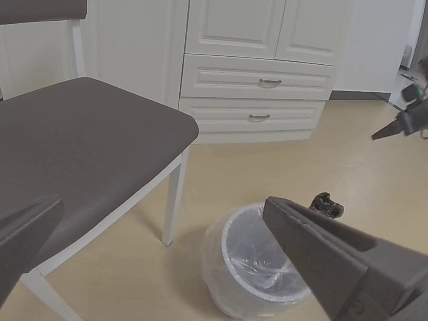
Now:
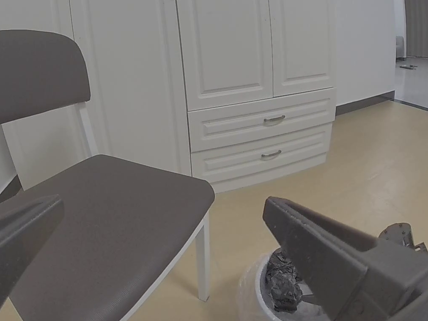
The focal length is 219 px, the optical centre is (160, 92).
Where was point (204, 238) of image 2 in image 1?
[178, 180]
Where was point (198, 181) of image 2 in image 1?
[184, 115]
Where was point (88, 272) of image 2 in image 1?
[49, 185]
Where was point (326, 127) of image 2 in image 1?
[318, 104]
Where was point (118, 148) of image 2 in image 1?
[108, 79]
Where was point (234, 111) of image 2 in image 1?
[231, 64]
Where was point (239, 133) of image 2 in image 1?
[232, 87]
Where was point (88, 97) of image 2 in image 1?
[83, 15]
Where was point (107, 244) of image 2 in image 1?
[75, 159]
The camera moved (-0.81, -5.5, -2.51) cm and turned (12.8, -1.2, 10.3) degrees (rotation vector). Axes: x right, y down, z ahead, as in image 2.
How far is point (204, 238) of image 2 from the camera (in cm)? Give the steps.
In image 1: (178, 180)
Lens distortion: too large to triangulate
Estimated depth ≈ 43.0 cm
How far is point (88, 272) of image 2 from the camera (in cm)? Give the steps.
In image 1: (49, 185)
Lens distortion: too large to triangulate
Estimated depth ≈ 23.5 cm
